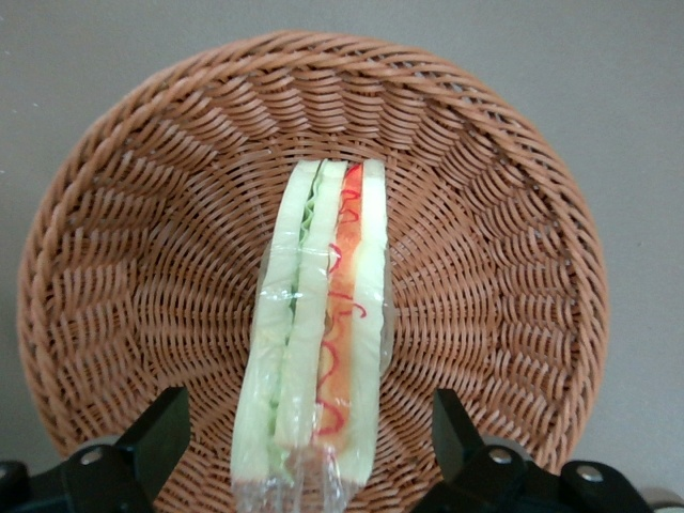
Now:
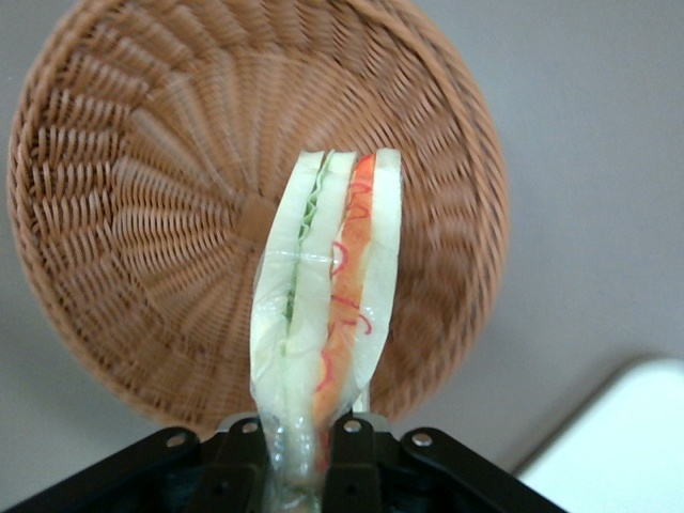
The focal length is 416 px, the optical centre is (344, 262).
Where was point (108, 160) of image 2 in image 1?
[148, 226]
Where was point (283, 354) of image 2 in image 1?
moved
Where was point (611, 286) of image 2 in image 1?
[646, 430]
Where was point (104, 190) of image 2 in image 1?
[134, 258]
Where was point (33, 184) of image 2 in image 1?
[60, 251]
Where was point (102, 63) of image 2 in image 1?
[180, 128]
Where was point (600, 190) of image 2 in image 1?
[652, 339]
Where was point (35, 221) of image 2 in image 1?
[51, 294]
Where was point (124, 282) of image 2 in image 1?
[135, 365]
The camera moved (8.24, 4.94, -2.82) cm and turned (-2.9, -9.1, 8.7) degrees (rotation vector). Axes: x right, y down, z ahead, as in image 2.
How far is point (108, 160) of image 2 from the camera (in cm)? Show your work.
In image 1: (148, 226)
Lens distortion: small
Corrected for the turn = (148, 226) rotated by (2.9, 9.1, -8.7) degrees = (218, 231)
Disparity in x = 218 - 108 = 110 px
Pixels from centre = 218 - 344 = -126 px
Depth = (focal length * move right - pixels from centre * move ahead) / disparity = (416 * 8.24 - (-126) * (-2.82)) / 110 = (3427.84 - 355.32) / 110 = 3072.52 / 110 = 27.9 cm
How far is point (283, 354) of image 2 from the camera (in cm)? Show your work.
In image 1: it moved, so can't triangulate
Depth by eye ≈ 13.6 cm
